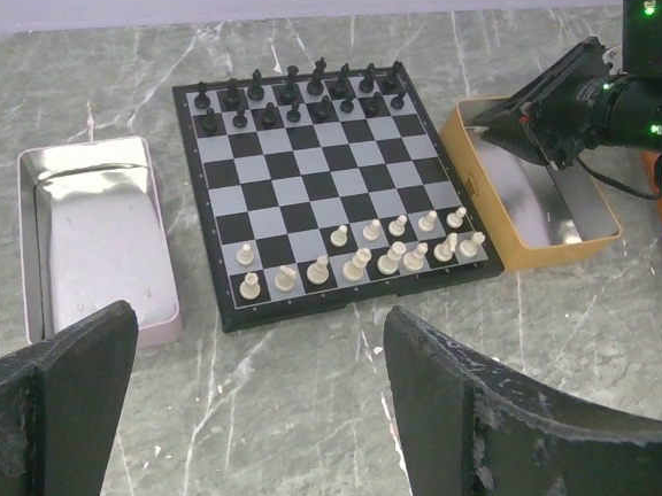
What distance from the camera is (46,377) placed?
8.6 cm

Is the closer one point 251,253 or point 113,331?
point 113,331

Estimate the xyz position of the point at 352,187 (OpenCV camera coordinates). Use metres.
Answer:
(0.020, -0.062, 0.516)

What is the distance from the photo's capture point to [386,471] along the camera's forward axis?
0.408 metres

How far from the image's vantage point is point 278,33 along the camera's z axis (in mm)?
631

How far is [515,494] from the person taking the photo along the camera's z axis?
70 mm

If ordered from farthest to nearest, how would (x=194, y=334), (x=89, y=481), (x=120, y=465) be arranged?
(x=194, y=334) → (x=120, y=465) → (x=89, y=481)

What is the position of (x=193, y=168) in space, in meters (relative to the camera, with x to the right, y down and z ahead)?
(-0.139, -0.080, 0.489)

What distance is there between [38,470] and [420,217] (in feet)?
1.514

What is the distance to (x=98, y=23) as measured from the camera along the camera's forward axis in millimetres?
574

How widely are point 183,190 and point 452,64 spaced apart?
39.6 cm

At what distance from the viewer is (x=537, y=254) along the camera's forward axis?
1.634 feet

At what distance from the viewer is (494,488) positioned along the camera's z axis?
0.250 ft

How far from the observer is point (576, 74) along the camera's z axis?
46.6 centimetres

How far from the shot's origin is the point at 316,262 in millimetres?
454

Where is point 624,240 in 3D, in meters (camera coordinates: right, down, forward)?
(0.322, -0.008, 0.582)

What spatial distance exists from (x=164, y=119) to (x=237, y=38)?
6.31 inches

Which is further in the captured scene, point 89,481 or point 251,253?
point 251,253

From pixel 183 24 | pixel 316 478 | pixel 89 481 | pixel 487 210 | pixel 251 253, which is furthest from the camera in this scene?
pixel 183 24

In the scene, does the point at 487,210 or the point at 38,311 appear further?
the point at 487,210

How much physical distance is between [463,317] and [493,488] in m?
0.428

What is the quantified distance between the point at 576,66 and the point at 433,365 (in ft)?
1.488

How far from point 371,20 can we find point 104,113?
37.8 cm
